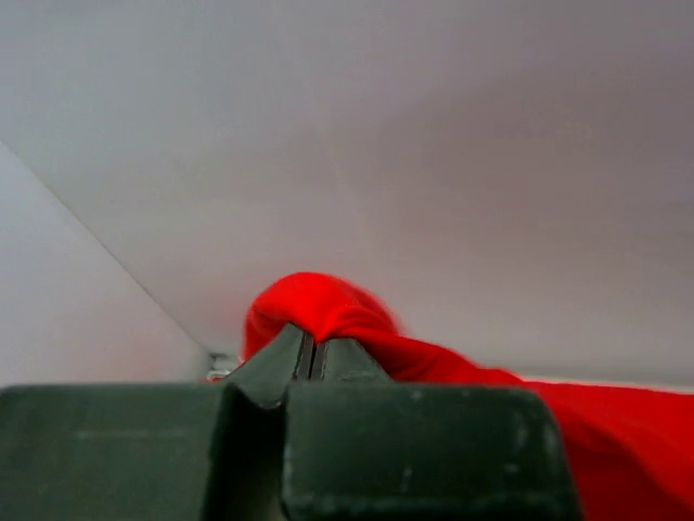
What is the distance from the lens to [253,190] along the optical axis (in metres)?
0.428

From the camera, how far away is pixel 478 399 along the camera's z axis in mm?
34

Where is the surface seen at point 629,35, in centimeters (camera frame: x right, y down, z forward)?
(16.9, -13.3, 24.5)

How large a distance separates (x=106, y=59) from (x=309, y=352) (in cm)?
37.7

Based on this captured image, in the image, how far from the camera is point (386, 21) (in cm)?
27.8

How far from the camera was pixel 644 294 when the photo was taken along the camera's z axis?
0.386 metres

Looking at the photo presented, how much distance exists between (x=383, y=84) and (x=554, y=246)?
0.679 feet

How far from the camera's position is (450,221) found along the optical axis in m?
0.386

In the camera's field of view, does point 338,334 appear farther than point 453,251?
No

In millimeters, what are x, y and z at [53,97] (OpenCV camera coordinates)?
(-274, -161, 405)

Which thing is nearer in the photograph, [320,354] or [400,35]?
[320,354]

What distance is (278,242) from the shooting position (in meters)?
0.479

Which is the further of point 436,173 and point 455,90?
point 436,173

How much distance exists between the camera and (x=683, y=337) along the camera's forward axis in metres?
0.413

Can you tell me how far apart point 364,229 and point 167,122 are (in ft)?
0.692

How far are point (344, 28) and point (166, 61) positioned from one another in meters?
0.156

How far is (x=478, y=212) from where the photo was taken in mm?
370

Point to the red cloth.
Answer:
(325,309)
